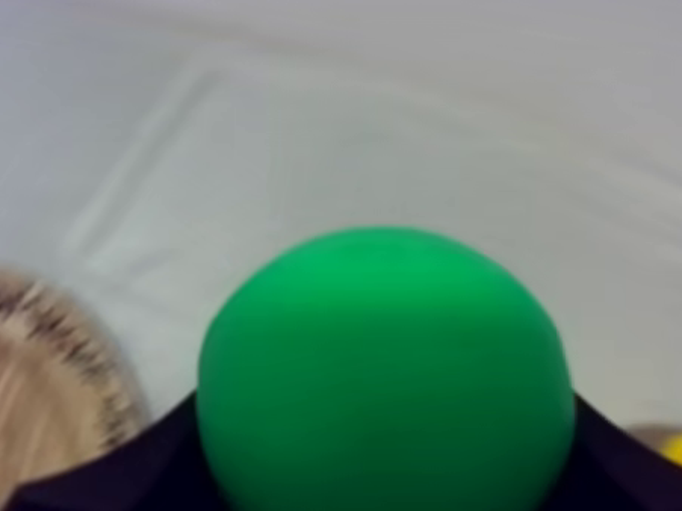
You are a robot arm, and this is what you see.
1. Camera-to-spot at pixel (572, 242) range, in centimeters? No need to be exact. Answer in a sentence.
The z-distance from the camera to the spot at pixel (572, 242) is 40 cm.
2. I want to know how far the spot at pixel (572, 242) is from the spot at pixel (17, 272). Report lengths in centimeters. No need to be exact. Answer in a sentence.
The actual distance between the spot at pixel (572, 242) and the spot at pixel (17, 272) is close to 39 cm.
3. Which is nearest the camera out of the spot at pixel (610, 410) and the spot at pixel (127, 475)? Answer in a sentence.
For the spot at pixel (610, 410) versus the spot at pixel (127, 475), closer to the camera is the spot at pixel (127, 475).
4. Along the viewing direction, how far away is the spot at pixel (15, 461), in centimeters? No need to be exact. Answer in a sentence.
The range from the camera to the spot at pixel (15, 461) is 32 cm.
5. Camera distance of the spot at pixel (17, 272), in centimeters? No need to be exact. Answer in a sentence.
Relative to the camera, the spot at pixel (17, 272) sits at a depth of 36 cm.
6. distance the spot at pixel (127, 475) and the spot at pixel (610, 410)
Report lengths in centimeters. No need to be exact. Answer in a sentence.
The distance of the spot at pixel (127, 475) from the spot at pixel (610, 410) is about 35 cm.
